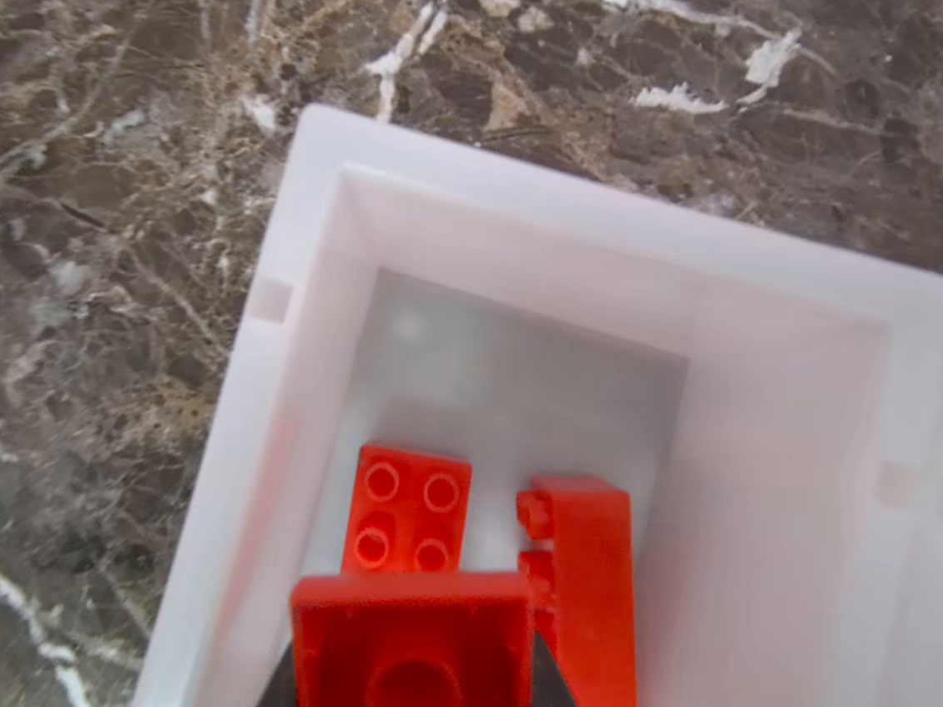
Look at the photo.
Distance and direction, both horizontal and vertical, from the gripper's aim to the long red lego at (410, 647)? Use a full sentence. To line the gripper up with the long red lego at (410, 647), it should move 0.0 cm right and 2.3 cm up.
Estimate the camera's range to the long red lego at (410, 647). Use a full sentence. Seen from the camera, the long red lego at (410, 647) lies at a depth of 7.3 cm.
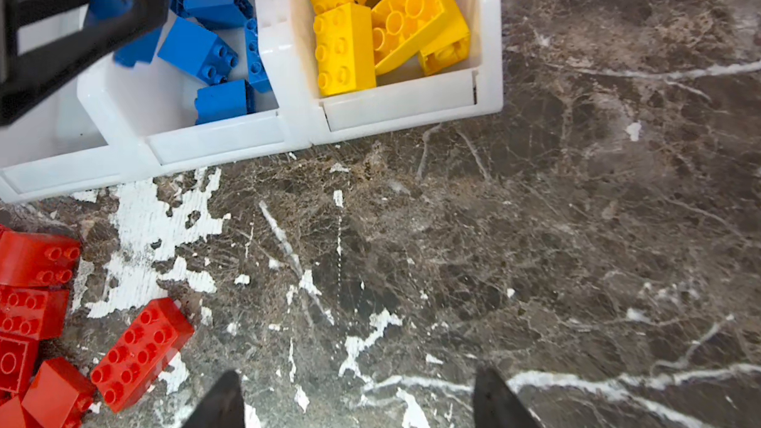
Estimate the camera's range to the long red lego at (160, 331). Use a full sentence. Seen from the camera, the long red lego at (160, 331) lies at a depth of 27.5 cm.
